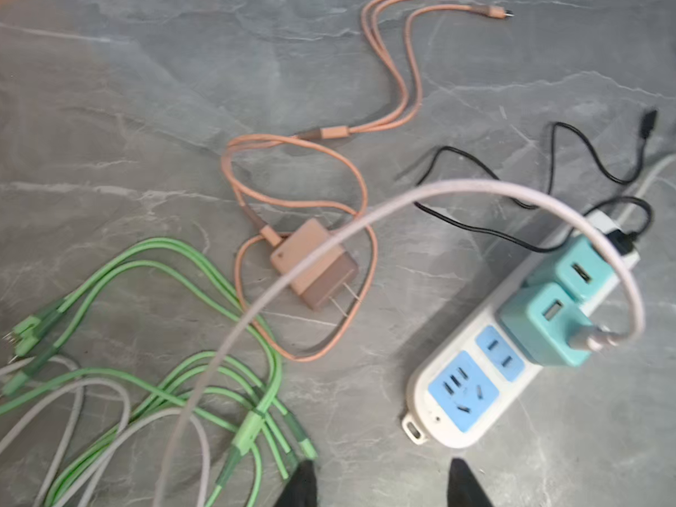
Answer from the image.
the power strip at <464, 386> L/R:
Right
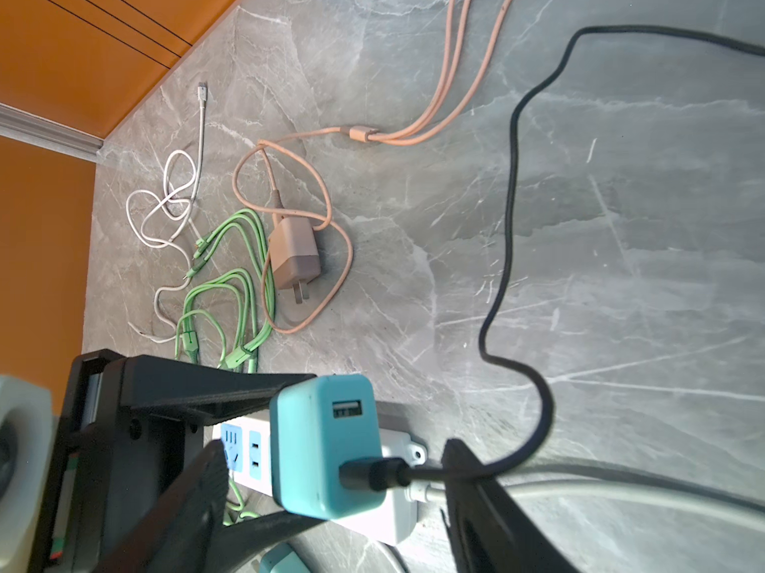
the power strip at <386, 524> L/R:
Right
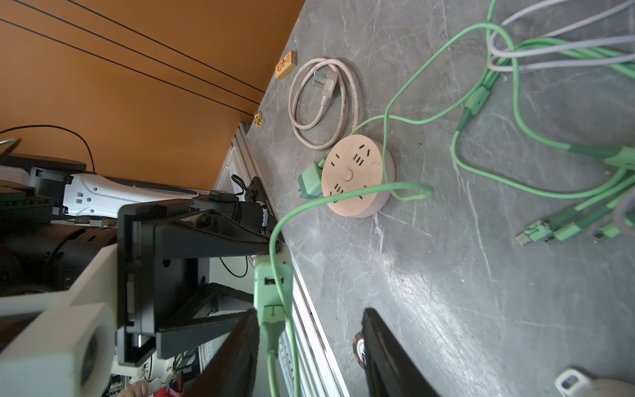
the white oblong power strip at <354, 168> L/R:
Right
